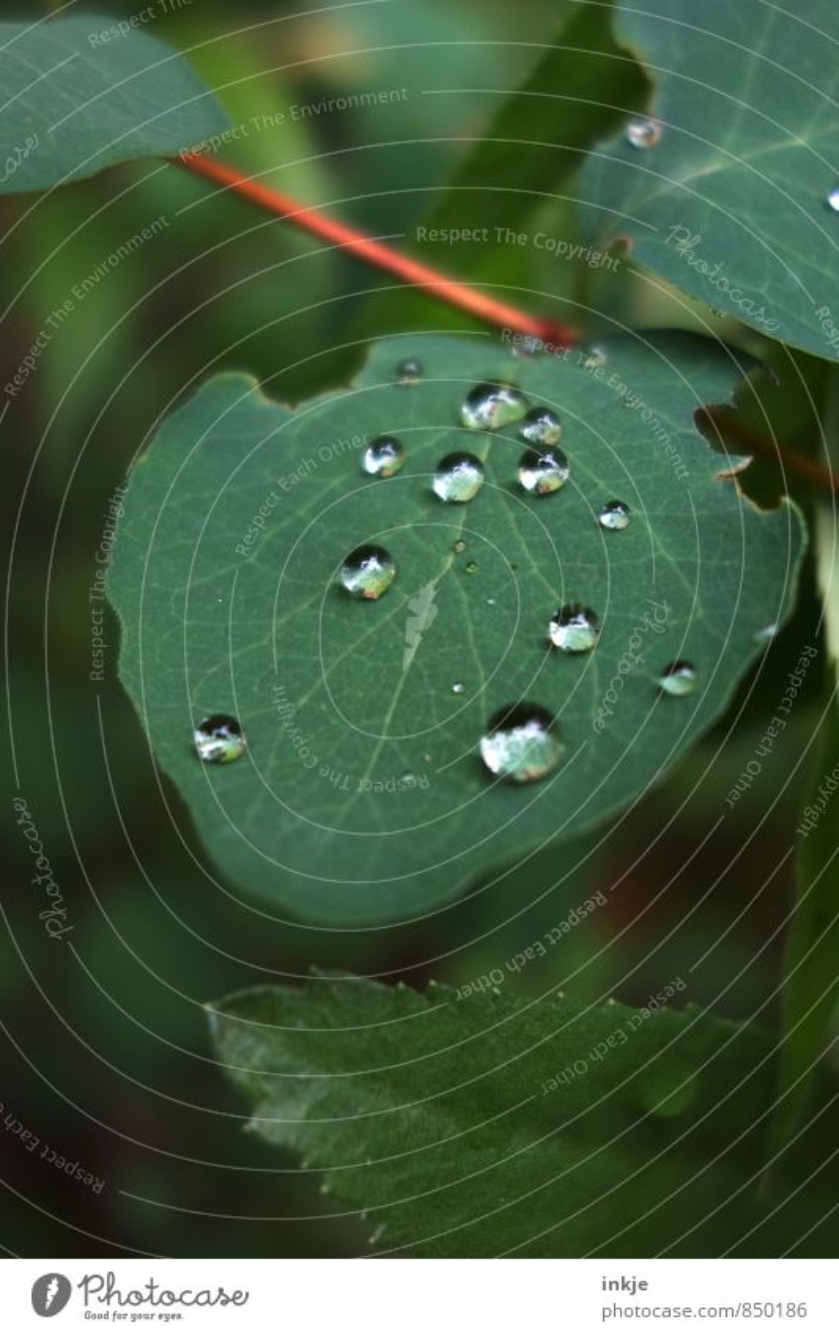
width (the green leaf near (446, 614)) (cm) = 3
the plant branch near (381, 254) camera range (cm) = 10
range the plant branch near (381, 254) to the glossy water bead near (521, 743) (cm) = 3
